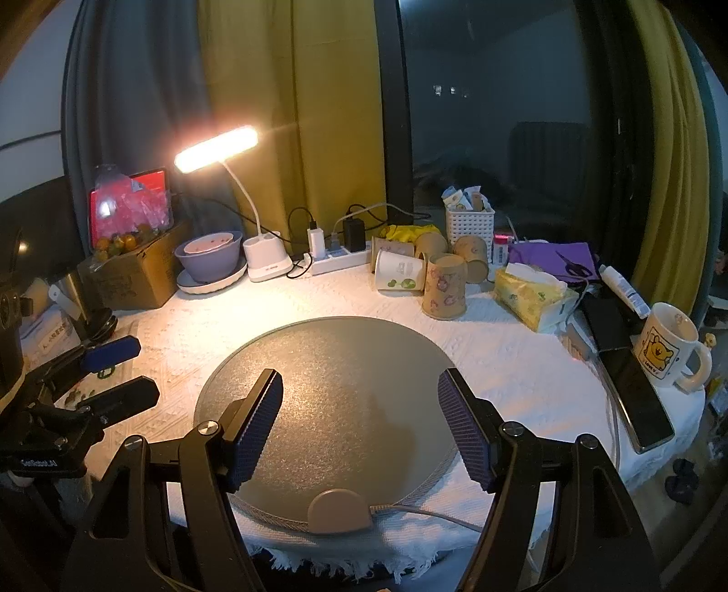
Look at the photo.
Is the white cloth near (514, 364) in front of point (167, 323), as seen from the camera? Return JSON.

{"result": true}

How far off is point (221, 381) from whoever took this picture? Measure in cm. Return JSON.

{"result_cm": 32}

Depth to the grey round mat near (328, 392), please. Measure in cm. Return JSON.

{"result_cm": 30}

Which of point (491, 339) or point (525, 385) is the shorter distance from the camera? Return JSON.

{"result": "point (525, 385)"}

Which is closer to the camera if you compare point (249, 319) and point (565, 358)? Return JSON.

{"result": "point (565, 358)"}

